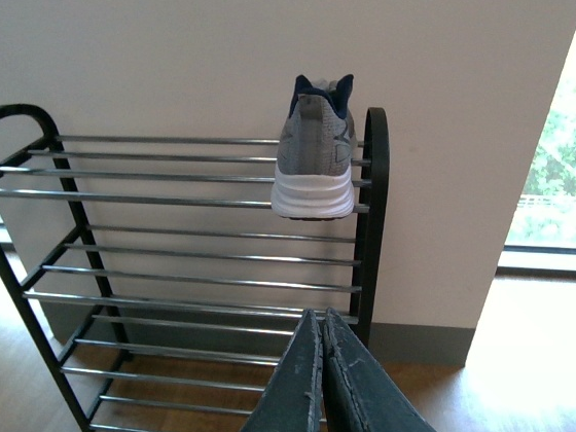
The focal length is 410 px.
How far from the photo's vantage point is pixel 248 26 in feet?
1.743

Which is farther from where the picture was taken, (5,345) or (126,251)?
(5,345)

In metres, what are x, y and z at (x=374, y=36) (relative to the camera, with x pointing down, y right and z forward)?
(-0.228, 0.110, 0.525)

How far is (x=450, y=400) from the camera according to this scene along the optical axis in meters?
0.800

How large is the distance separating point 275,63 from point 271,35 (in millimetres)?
35

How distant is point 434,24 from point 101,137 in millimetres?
481

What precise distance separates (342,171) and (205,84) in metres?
0.293

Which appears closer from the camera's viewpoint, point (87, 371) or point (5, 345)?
point (87, 371)

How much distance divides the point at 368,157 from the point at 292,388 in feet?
1.365

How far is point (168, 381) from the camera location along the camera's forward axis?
2.709 ft

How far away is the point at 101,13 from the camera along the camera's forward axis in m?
0.539

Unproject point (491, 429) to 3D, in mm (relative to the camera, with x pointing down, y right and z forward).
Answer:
(400, 380, 748)

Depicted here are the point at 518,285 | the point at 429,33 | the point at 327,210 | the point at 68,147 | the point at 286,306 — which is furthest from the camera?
the point at 518,285

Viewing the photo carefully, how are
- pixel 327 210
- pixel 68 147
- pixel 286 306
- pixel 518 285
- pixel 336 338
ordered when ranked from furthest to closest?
pixel 518 285, pixel 286 306, pixel 68 147, pixel 327 210, pixel 336 338

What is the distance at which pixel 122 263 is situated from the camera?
2.529 feet

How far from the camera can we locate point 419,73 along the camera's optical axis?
545mm

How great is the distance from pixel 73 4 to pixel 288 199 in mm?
410

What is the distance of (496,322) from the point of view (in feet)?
3.246

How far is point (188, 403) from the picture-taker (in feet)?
2.656

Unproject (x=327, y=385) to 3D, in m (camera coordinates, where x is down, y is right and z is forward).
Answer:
(0.036, 0.008, 0.085)

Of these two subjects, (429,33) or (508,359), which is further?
(508,359)

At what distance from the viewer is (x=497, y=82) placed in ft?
1.782

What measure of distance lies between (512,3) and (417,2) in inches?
4.43
